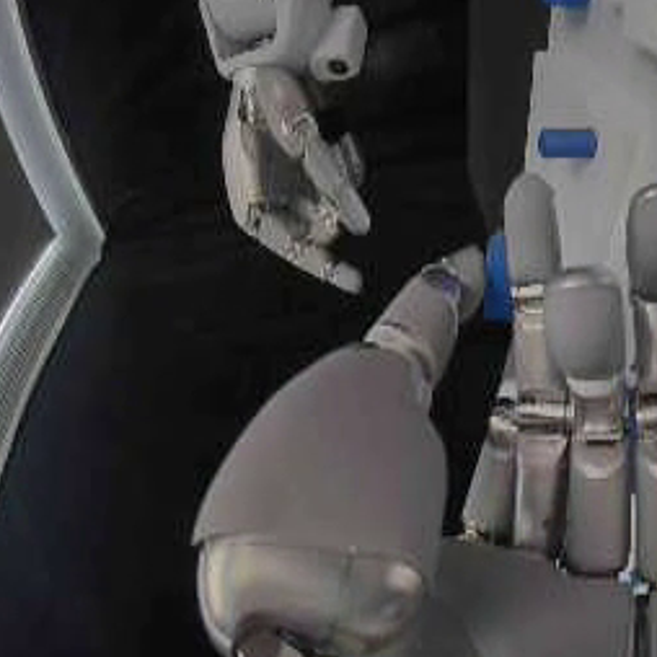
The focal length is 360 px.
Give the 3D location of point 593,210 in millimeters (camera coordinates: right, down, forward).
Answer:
(165, -64, 176)

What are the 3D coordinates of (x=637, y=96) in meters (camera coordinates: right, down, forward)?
(0.153, -0.105, 0.120)

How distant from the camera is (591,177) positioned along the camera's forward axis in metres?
0.17

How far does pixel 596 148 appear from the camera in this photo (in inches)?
6.26

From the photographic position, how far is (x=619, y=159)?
0.14 meters

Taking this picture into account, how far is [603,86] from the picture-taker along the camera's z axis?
148 mm

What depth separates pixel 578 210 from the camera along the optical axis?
0.639 ft

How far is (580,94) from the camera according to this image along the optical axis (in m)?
0.17

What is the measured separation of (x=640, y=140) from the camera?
12.4cm

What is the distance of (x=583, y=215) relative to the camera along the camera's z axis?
190 millimetres

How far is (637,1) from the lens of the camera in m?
0.09
